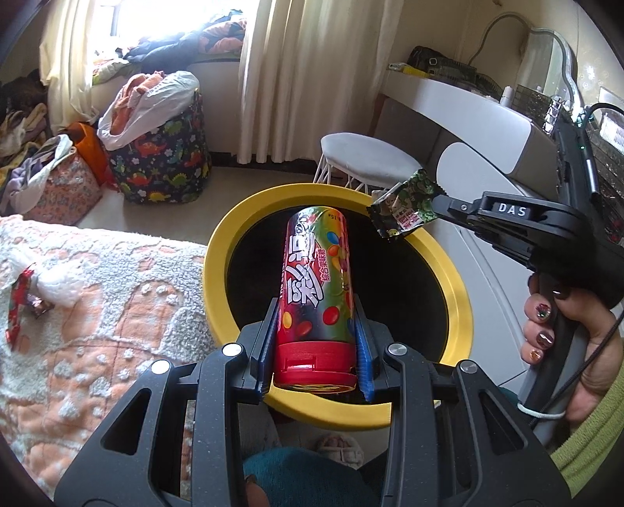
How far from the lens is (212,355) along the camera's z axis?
74 mm

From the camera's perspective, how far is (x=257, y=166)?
128.9 centimetres

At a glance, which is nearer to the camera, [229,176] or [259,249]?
[259,249]

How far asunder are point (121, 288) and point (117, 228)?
99.0 centimetres

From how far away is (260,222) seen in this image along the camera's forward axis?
24.5cm

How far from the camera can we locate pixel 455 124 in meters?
0.51

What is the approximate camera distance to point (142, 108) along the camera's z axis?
2.060 feet

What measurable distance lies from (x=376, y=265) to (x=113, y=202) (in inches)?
52.98

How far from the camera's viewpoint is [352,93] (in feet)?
3.07

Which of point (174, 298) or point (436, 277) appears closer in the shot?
point (174, 298)

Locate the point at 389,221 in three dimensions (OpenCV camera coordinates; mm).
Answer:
(75, -26, 222)

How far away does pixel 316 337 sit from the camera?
0.09 meters

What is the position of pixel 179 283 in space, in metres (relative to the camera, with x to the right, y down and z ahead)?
(-0.127, 0.034, 0.206)

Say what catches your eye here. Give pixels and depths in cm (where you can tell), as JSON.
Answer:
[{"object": "yellow-rimmed bin", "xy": [218, 250], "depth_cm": 18.6}, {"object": "red candy tube", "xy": [317, 281], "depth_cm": 10.1}, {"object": "green wrapper", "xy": [406, 211], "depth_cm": 21.2}, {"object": "red wrapper", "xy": [18, 308]}]

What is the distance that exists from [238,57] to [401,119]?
35.84 inches

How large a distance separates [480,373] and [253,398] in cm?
7.6

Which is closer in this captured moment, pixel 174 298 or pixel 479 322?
pixel 174 298

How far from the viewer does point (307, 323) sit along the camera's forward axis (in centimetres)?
9.1
